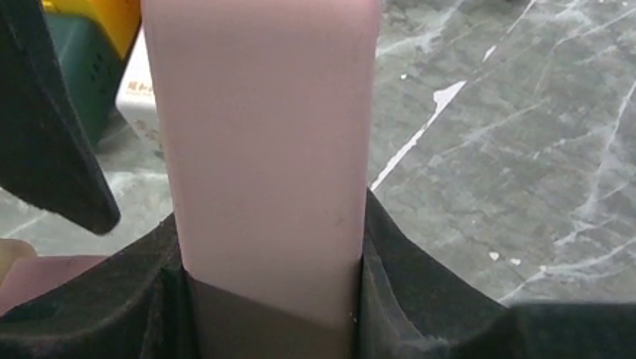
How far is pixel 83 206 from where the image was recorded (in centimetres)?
16.4

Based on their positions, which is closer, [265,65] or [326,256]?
[265,65]

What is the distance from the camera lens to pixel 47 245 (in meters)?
0.34

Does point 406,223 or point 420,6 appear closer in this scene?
point 406,223

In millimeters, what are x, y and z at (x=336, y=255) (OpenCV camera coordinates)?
(3, 11, 94)

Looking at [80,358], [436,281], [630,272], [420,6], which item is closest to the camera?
[80,358]

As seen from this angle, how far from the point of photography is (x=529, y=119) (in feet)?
1.12

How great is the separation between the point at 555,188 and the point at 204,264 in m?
0.27

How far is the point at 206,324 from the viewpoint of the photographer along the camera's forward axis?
102mm

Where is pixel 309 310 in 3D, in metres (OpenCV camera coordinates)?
(-0.001, 0.020, 0.101)

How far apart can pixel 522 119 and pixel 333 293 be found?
0.892 ft

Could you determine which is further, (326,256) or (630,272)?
(630,272)

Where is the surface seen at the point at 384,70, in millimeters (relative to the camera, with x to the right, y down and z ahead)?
(38, -64, 361)

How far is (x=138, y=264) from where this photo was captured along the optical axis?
9.5cm

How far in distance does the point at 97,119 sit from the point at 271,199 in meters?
0.29

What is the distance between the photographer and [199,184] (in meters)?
0.09

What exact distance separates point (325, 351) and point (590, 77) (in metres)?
0.30

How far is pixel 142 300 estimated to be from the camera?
0.268 ft

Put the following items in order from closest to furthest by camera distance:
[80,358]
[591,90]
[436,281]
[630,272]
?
[80,358], [436,281], [630,272], [591,90]

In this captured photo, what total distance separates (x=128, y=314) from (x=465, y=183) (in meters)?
0.28

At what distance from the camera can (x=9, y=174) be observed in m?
0.16

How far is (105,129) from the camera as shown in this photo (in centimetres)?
36.5

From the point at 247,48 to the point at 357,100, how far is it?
15 mm
